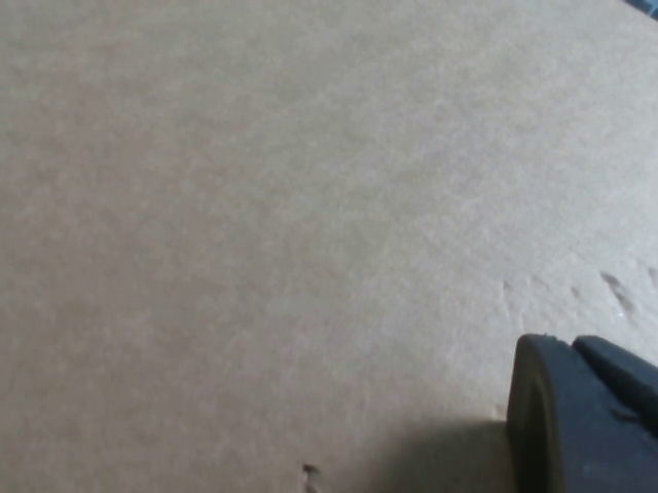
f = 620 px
**What is the true 3D distance from the spot at pixel (416, 338) to the spot at pixel (478, 408)? [cm] Reply in plain English.**
Somewhere around 1.8 centimeters.

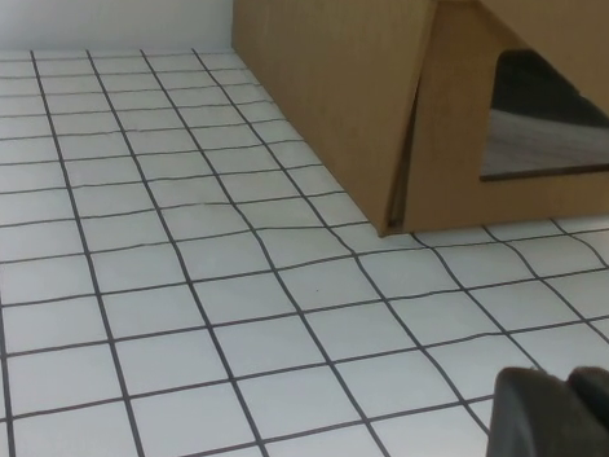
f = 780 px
**What is the true 3D distance from the spot at pixel (596, 241) to the spot at pixel (586, 350)? [cm] Reply in plain English.**
Somewhere around 11.6 centimeters.

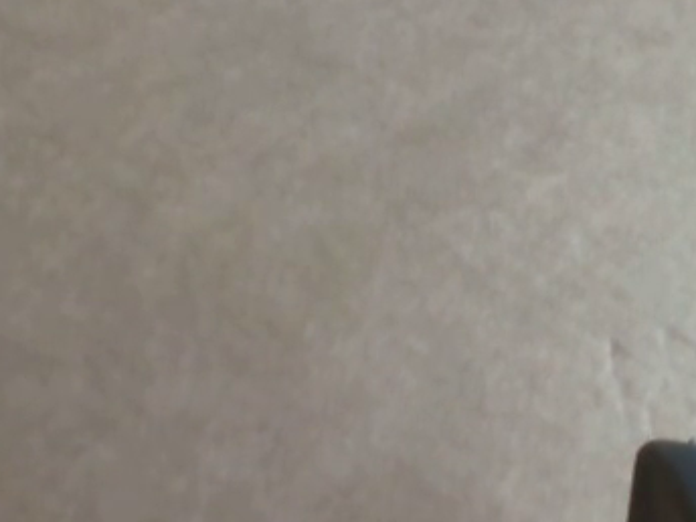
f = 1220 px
**What is the true 3D distance from the spot at pixel (678, 468) to the spot at pixel (81, 488)? [cm] Reply in plain English.**
Somewhere around 5.7 centimeters.

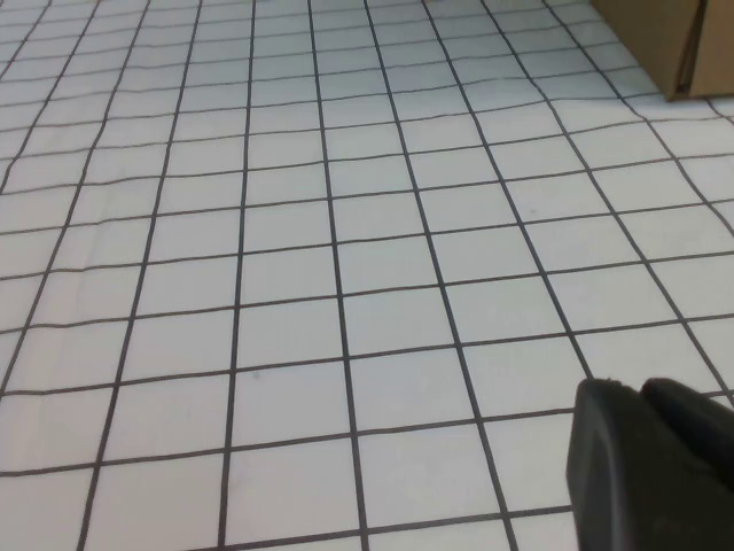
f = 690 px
**What is the true 3D distance from the spot at pixel (364, 38) to the spot at pixel (721, 170)? [cm] Reply in plain English.**
Somewhere around 28.3 centimeters.

